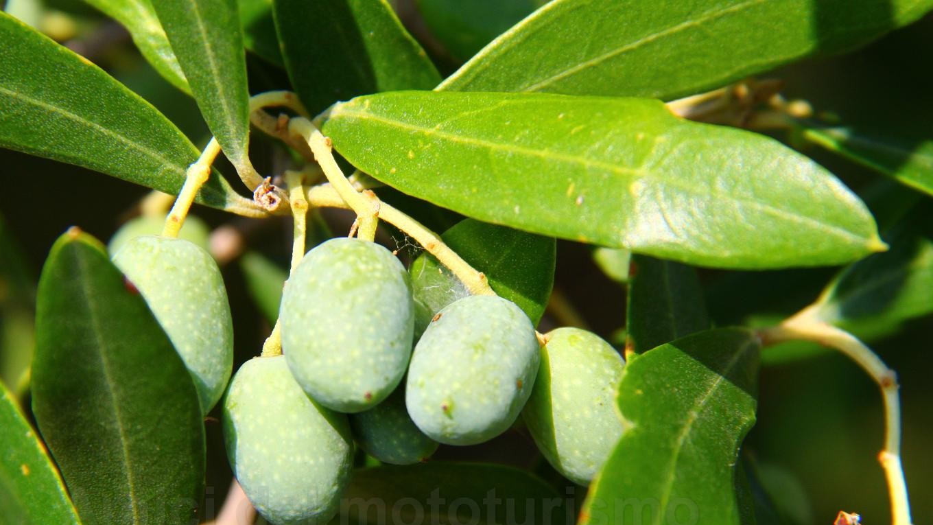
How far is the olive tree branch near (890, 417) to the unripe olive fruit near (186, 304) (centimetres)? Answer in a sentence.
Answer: The distance separating the olive tree branch near (890, 417) and the unripe olive fruit near (186, 304) is roughly 9.8 cm.
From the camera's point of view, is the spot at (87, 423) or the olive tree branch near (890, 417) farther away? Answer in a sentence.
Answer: Of the olive tree branch near (890, 417) and the spot at (87, 423), the camera is farther from the olive tree branch near (890, 417).
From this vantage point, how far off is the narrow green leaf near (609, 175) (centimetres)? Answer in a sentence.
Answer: The distance between the lens and the narrow green leaf near (609, 175) is 13.2 cm.
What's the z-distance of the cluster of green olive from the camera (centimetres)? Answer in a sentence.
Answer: The camera is separated from the cluster of green olive by 13.5 cm.
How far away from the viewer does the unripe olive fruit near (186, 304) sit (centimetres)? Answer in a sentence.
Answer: The distance from the camera to the unripe olive fruit near (186, 304) is 14.0 cm.
